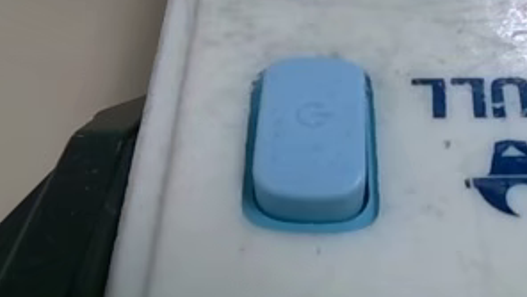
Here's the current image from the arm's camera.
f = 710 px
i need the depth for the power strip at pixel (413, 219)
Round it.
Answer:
approximately 7 cm
